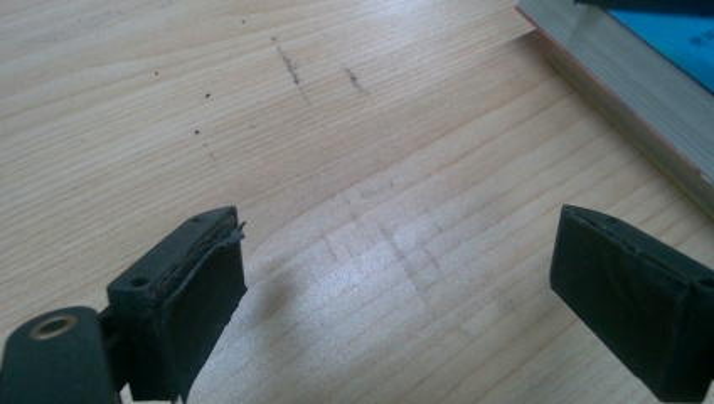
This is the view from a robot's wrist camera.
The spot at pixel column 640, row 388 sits 104 mm from the camera.
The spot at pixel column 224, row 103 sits 147 mm from the camera.
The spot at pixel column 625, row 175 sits 131 mm from the camera.
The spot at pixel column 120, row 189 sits 133 mm from the camera.
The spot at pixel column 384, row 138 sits 139 mm from the camera.
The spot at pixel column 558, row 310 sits 113 mm from the camera.
